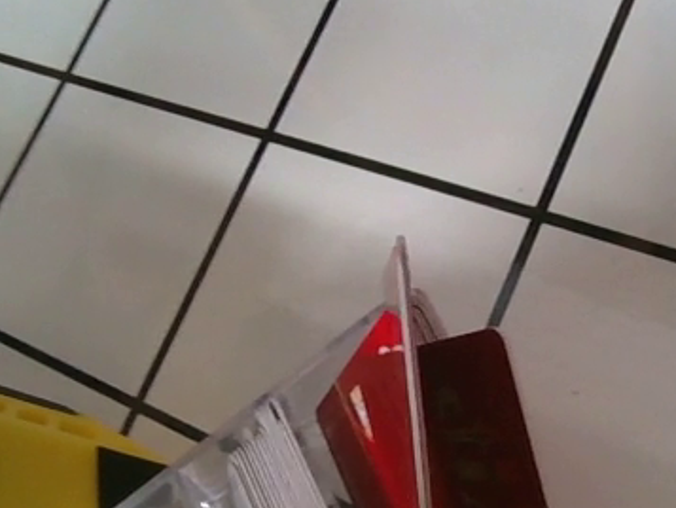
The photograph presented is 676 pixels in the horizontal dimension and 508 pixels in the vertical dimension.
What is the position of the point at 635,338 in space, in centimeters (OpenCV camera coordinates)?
(8.0, 2.2, 19.3)

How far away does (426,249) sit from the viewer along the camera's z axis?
227mm

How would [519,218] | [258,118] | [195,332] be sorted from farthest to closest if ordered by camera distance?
1. [258,118]
2. [195,332]
3. [519,218]

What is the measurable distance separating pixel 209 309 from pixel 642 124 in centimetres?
14.6

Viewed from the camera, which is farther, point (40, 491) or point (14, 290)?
point (14, 290)

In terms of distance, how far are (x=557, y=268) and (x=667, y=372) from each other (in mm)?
42

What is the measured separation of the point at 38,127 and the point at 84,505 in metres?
0.167

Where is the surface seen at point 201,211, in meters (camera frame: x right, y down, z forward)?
(-0.046, -0.014, 0.264)

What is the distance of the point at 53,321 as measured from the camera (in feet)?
0.895

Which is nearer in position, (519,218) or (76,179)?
(519,218)

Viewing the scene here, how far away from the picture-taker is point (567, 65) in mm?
230

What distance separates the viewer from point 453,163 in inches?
9.19

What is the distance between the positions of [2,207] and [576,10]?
22.0 cm

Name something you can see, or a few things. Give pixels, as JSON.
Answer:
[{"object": "thin red card", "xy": [409, 416]}]

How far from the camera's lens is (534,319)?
20.6 cm

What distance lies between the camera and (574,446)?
0.190 metres

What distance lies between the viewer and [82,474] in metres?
0.197

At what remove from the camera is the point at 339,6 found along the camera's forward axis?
27.2 cm
